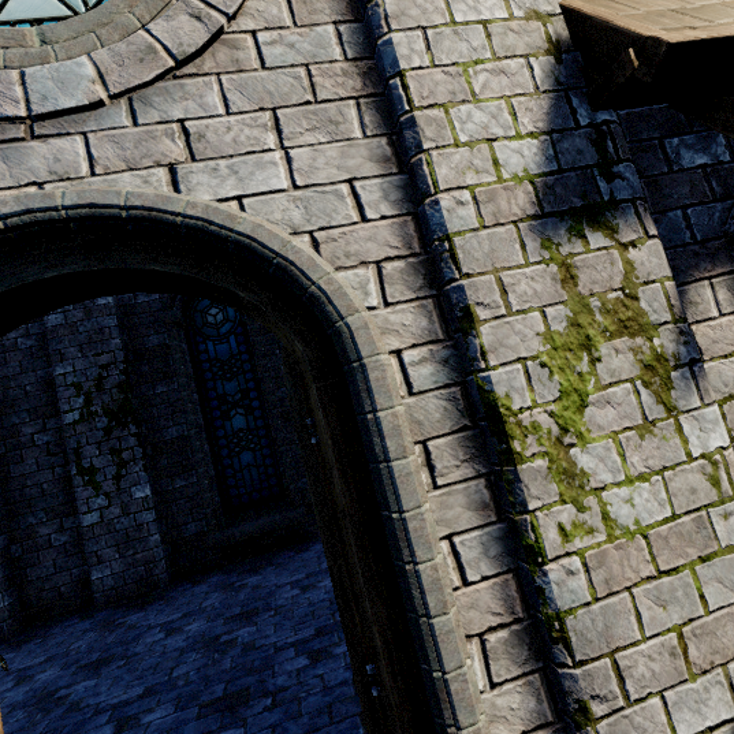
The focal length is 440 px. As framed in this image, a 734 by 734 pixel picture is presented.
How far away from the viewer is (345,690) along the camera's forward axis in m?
3.09

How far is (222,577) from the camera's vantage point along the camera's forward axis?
617 cm

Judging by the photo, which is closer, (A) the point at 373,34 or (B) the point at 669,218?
(A) the point at 373,34

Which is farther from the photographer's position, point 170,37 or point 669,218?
point 669,218

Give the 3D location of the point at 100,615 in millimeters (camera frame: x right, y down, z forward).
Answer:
(-3605, 3343, 5794)

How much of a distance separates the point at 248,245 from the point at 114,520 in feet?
20.3

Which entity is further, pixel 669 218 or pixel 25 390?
pixel 25 390

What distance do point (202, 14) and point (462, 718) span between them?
2.85 meters

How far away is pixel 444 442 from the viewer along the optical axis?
178cm

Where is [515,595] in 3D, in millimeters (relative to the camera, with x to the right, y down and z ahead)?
(572, 882, 1755)

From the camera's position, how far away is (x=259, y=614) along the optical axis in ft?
15.3

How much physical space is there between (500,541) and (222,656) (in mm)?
3447

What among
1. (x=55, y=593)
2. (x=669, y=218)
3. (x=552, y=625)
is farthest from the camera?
(x=55, y=593)

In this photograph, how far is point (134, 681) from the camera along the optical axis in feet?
12.7

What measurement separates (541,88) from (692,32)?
0.52 meters

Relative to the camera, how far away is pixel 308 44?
1879 millimetres

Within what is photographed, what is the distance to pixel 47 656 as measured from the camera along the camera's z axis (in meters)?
4.86

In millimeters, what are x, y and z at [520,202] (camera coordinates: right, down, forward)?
(637, -692, 1855)

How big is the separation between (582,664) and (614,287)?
1456mm

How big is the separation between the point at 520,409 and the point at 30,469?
24.1ft

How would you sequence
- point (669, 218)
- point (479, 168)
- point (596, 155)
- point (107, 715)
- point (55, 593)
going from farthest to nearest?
point (55, 593) → point (107, 715) → point (669, 218) → point (596, 155) → point (479, 168)

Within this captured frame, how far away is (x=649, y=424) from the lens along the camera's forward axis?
1.84 meters

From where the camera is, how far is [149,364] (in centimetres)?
680
